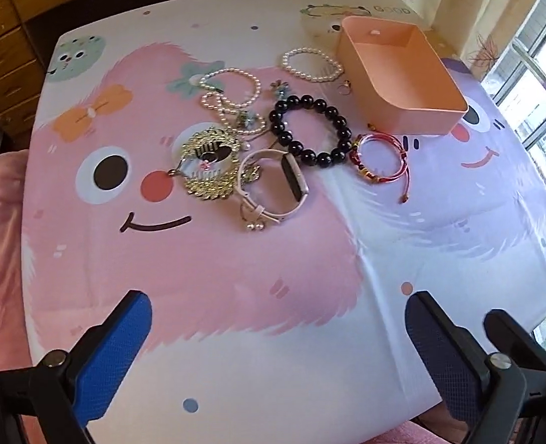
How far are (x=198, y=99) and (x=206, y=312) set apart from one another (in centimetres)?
23.1

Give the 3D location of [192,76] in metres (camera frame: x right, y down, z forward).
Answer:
(-0.099, -0.176, 0.339)

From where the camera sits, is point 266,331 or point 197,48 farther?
point 197,48

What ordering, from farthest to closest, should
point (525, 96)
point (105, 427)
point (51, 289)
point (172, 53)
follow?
point (525, 96)
point (172, 53)
point (51, 289)
point (105, 427)

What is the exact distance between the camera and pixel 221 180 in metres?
0.284

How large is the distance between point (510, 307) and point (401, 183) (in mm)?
191

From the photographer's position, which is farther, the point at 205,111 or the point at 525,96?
the point at 525,96

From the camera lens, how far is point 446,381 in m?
0.075

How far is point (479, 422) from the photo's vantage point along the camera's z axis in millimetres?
47

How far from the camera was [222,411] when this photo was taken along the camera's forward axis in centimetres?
21.4

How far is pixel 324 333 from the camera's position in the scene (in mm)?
242

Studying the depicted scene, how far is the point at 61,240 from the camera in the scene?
254mm

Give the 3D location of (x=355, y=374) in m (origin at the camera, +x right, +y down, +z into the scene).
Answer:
(0.069, 0.128, 0.230)

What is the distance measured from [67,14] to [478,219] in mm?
1155

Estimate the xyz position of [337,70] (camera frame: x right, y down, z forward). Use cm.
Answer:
(8.3, -19.4, 35.7)

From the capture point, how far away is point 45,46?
0.705m

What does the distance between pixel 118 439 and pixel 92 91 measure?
39.4cm

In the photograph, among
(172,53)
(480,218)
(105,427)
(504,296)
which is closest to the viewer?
(105,427)

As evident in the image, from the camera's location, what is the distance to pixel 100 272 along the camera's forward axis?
9.74 inches

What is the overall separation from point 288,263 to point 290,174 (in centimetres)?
7.9

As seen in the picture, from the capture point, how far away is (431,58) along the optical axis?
337mm

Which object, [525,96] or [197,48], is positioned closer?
[197,48]

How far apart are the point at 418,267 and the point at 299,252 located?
4.53 inches
